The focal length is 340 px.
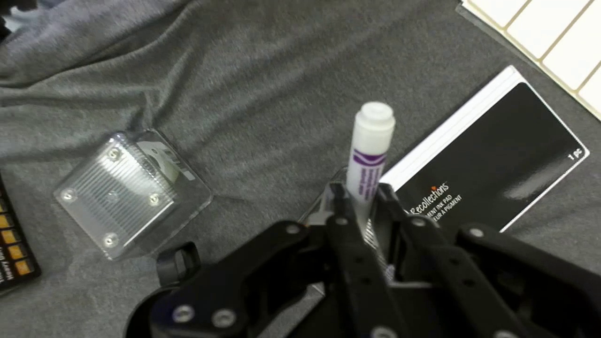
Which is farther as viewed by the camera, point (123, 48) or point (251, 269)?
point (123, 48)

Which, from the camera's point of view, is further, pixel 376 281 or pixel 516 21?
pixel 516 21

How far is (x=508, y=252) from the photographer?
0.109 meters

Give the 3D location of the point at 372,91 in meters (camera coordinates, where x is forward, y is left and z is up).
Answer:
(0.371, -0.077, 0.086)

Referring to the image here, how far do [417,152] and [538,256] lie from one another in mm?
264

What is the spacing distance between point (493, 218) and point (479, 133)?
0.090m

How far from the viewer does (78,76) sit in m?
0.358

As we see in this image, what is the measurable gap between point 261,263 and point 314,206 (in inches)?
10.46

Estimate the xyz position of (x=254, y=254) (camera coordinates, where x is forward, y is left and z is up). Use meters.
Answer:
(0.105, 0.014, -0.026)

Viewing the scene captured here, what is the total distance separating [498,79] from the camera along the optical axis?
370mm

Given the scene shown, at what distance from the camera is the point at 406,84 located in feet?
1.219

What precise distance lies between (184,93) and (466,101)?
30.3 cm

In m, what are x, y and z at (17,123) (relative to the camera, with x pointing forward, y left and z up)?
(0.366, 0.300, 0.051)

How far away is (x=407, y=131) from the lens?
1.213 ft

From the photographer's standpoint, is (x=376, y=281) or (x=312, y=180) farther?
(x=312, y=180)

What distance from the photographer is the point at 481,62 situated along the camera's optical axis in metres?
0.373

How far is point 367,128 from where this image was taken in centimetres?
12.9

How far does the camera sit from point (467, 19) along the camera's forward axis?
0.375 meters

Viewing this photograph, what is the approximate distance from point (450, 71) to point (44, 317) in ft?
1.672

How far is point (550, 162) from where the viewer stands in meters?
0.364

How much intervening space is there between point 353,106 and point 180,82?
18.8cm
